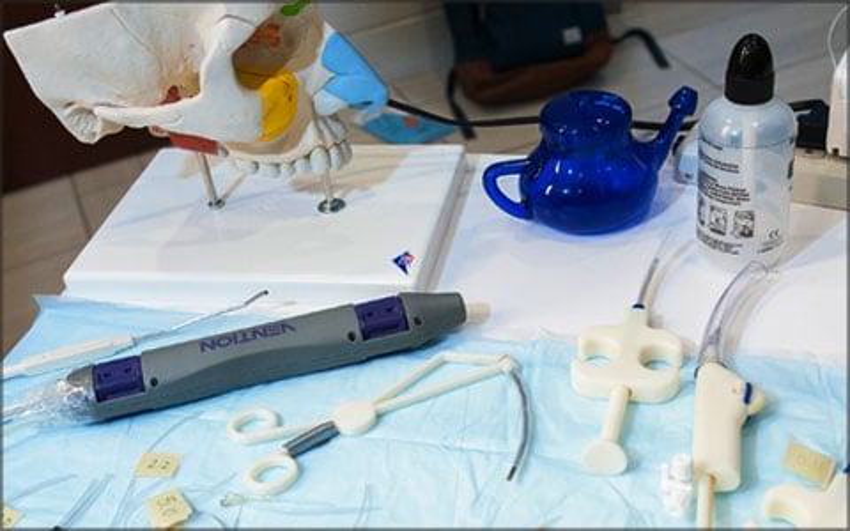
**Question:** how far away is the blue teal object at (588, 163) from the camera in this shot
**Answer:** About 952 mm

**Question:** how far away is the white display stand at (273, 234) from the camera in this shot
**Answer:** About 1002 mm

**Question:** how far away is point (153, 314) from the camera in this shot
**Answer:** About 965 mm

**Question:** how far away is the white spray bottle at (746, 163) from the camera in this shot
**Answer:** About 872 mm

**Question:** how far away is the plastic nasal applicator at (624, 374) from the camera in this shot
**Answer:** About 831 mm

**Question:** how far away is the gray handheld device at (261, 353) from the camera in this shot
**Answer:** About 872 mm

